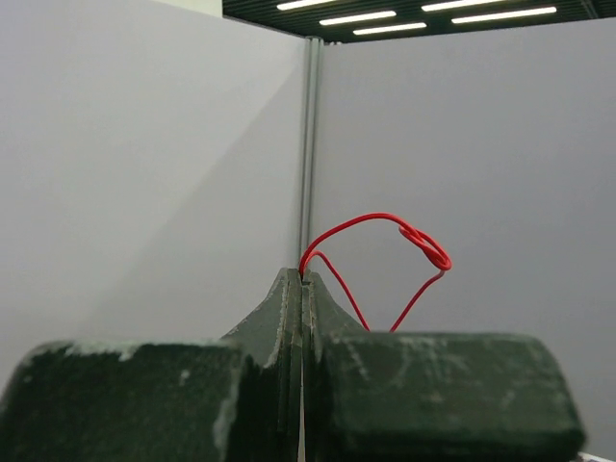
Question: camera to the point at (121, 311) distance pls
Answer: Roughly 0.707 meters

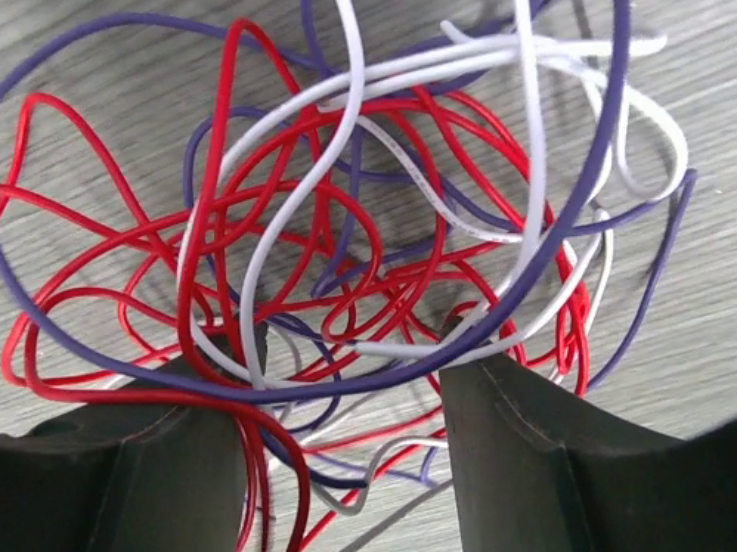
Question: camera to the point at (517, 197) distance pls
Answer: Roughly 0.132 meters

